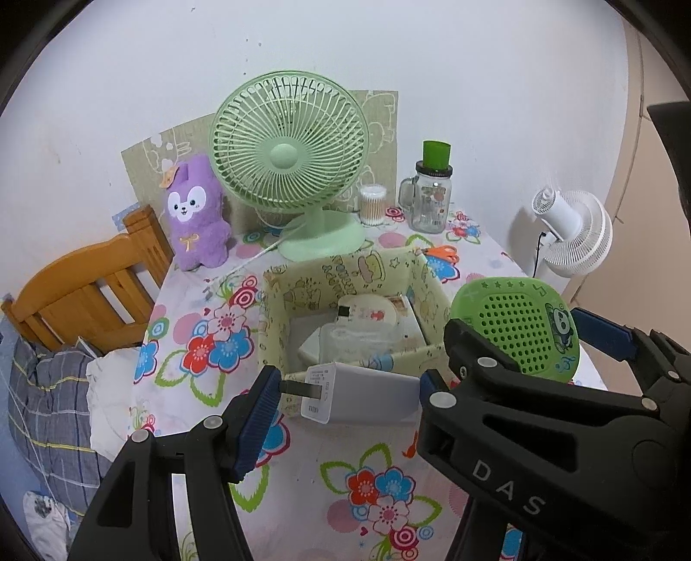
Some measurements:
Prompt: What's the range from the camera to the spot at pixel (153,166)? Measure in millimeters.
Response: 393 mm

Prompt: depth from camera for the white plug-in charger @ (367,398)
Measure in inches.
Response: 4.0 in

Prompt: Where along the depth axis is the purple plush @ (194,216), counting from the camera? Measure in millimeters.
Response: 419 mm

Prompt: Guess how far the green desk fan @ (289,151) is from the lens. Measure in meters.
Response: 0.282 m

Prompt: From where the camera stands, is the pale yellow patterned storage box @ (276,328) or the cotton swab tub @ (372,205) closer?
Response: the pale yellow patterned storage box

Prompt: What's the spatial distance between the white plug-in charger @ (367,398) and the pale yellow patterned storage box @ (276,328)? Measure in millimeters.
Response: 202 mm

